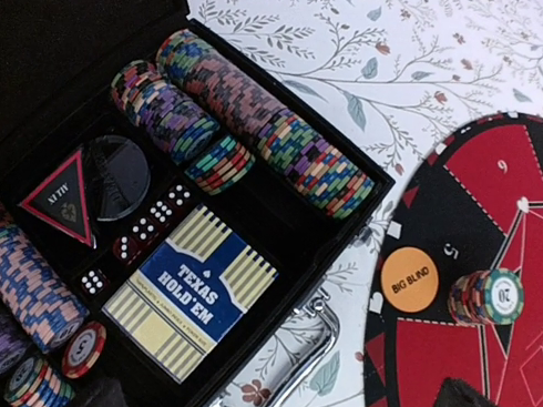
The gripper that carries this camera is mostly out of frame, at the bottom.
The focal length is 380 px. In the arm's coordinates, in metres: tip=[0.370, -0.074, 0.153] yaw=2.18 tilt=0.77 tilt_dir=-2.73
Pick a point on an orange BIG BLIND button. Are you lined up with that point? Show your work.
Orange BIG BLIND button: at (408, 277)
Where the gripper would land, going straight down: (242, 365)
Error right in the picture ≈ 0.122 m
Error up in the picture ≈ 0.056 m
Picture right, in the arm's axes = (cos(yaw), sin(yaw)) = (cos(2.18), sin(2.18)) = (-0.572, 0.820)
Picture up, in the arm's axes = (-sin(yaw), cos(yaw)) = (-0.820, -0.572)
Move = error right · picture right + error up · picture up = 0.122 · (-0.572, 0.820) + 0.056 · (-0.820, -0.572) = (-0.116, 0.068) m
New position = tip + move = (0.370, -0.074) + (-0.116, 0.068) = (0.254, -0.006) m
Length of the move = √((-0.116)² + 0.068²) = 0.134 m
Lined up (within 0.02 m)? 0.134 ≥ 0.02, so no
